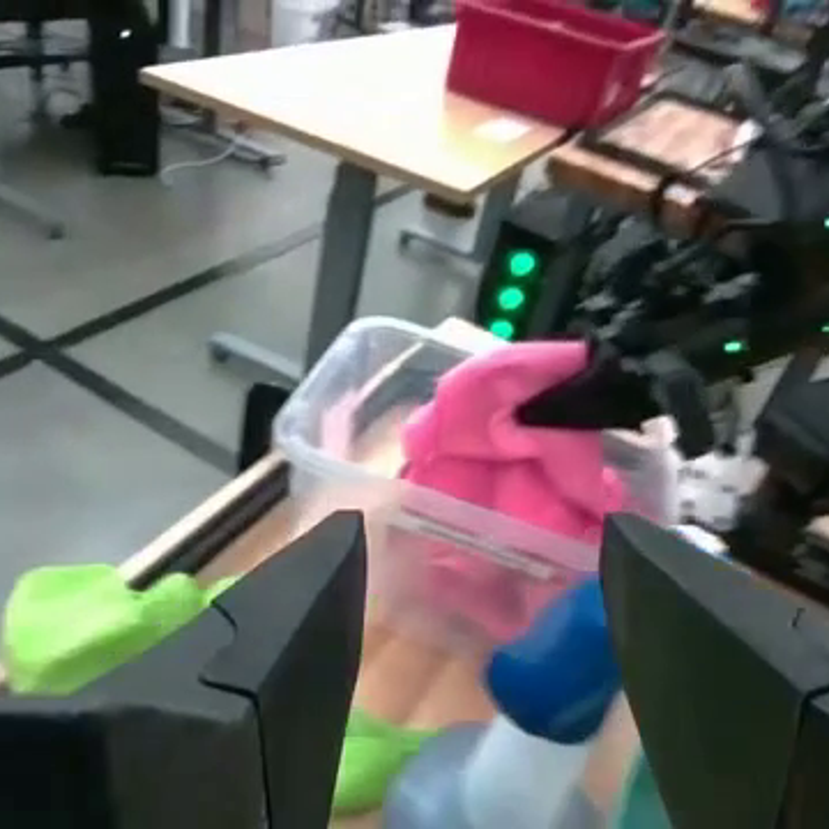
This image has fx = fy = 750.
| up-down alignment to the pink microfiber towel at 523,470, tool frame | 15.4 centimetres down |
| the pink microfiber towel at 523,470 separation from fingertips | 41.4 centimetres |
